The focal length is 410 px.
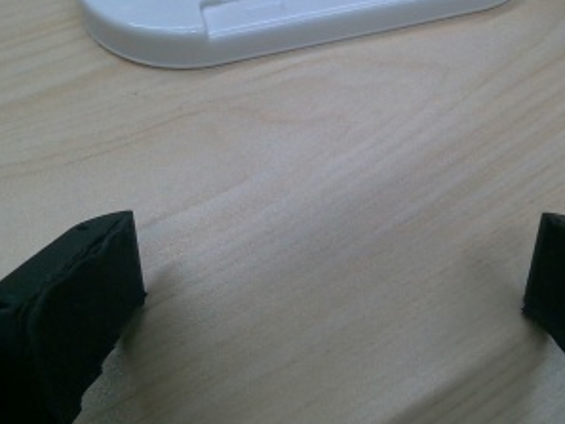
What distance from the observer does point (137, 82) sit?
0.131 m

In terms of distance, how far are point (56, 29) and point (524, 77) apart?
0.156 metres

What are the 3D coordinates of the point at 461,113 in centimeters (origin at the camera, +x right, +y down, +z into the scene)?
(5.4, -3.0, 12.2)

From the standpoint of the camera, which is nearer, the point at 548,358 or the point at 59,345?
the point at 59,345

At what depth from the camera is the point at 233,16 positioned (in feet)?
0.419

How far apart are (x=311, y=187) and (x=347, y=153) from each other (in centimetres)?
1.5

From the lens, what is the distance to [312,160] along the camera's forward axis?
116mm

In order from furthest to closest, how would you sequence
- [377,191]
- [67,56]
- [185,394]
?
[67,56] → [377,191] → [185,394]

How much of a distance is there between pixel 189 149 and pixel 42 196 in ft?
0.135

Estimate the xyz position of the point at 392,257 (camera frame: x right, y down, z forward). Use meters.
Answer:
(0.028, 0.011, 0.102)

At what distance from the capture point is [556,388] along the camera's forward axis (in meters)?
0.088

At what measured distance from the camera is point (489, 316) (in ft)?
0.312

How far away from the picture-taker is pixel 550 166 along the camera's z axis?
0.113 meters

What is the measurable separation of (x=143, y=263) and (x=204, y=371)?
31 millimetres

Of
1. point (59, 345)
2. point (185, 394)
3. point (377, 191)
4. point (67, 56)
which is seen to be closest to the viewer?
point (59, 345)

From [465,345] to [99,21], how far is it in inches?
5.44

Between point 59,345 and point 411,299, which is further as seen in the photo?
point 411,299

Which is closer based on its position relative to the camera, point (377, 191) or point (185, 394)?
point (185, 394)

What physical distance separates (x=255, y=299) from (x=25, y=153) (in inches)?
3.17

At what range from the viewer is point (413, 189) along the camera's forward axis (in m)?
0.111

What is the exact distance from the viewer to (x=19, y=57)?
0.451 ft

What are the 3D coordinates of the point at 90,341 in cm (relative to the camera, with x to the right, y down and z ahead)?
(-3.3, 2.2, 7.1)

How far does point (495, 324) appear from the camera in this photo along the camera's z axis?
3.71 inches
